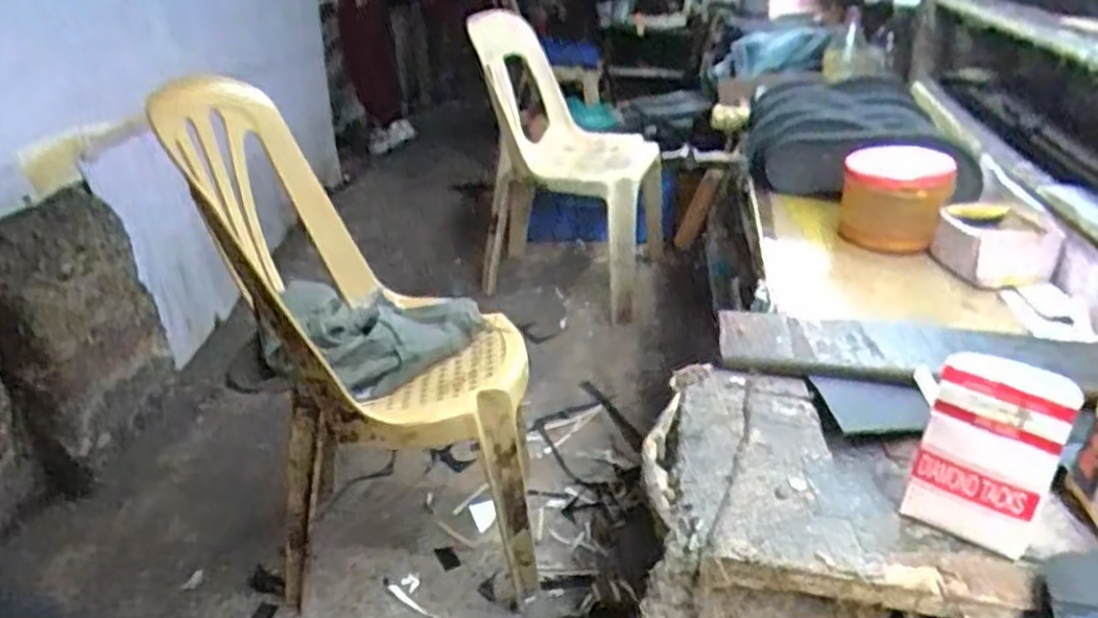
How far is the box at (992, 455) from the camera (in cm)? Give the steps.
Endpoints: (1008, 358), (944, 531)
Actual size: about 11.6 cm
Size in pixels = sqrt((1008 - 944)^2 + (531 - 358)^2) = 184 px
Focal length: about 800 px
Distance = focal length * actual size / size in pixels = 800 * 11.6 / 184 = 50.4 cm
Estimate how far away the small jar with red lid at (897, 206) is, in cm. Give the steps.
Endpoints: (842, 191), (954, 191)
Actual size: about 13.4 cm
Size in pixels = 954 - 842 = 112 px
Distance = focal length * actual size / size in pixels = 800 * 13.4 / 112 = 95.7 cm
